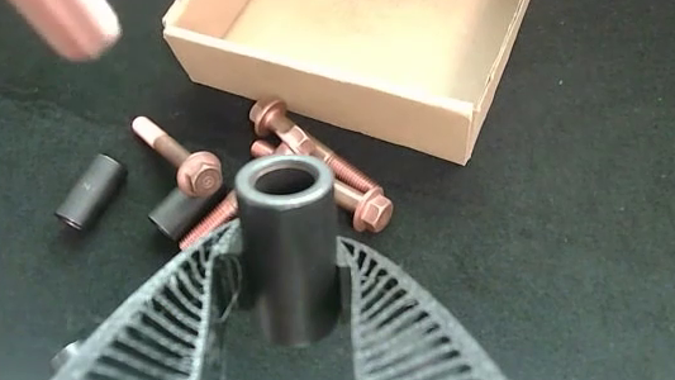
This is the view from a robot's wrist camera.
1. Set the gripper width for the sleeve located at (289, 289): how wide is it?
19 mm
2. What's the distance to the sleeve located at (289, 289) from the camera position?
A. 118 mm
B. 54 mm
A
